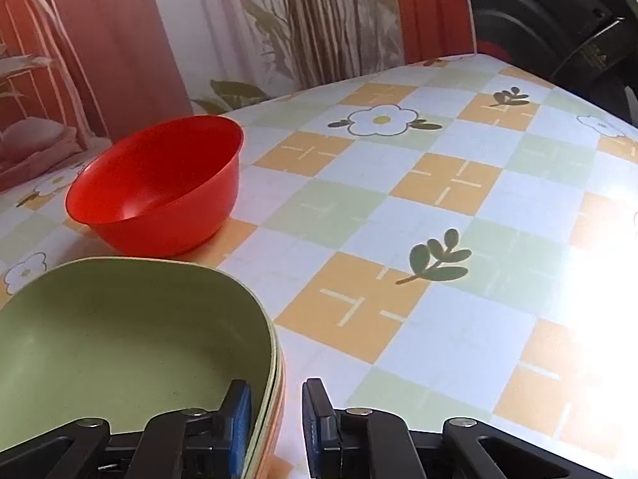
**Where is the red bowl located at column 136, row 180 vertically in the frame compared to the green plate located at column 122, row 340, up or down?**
up

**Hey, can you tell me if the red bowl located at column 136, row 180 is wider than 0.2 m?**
no

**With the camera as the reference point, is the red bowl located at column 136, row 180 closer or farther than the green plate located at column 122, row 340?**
farther

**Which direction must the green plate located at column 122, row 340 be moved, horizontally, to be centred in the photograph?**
right

